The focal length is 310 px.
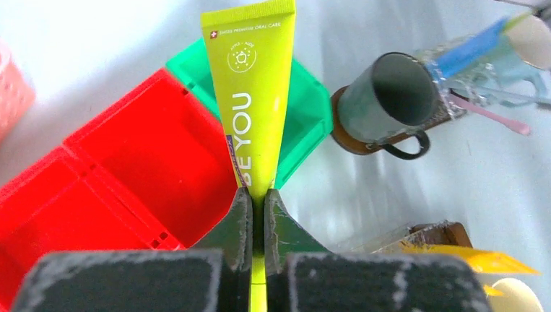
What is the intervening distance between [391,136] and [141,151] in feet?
0.976

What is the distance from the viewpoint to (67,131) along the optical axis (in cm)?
34.5

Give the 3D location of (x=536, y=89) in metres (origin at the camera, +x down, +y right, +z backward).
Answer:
(-0.085, 0.334, -0.406)

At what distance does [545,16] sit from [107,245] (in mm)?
944

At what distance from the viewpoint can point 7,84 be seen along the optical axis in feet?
0.939

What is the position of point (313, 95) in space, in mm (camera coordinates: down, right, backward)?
(-72, 45, -376)

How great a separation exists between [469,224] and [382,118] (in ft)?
0.854

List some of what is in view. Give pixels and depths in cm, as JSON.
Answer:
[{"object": "lime-yellow tube", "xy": [253, 92], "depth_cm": 14.2}]

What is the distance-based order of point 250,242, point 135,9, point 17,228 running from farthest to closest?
point 135,9
point 17,228
point 250,242

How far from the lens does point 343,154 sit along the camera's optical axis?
0.443 metres

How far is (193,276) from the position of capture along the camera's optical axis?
33 millimetres

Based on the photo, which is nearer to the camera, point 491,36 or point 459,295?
point 459,295

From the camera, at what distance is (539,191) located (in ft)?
1.757

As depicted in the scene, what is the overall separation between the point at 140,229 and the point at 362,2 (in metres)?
0.498

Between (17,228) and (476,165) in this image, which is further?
(476,165)

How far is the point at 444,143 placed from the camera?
50.2cm

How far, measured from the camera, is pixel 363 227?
42.3 centimetres

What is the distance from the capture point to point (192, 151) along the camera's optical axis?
379mm
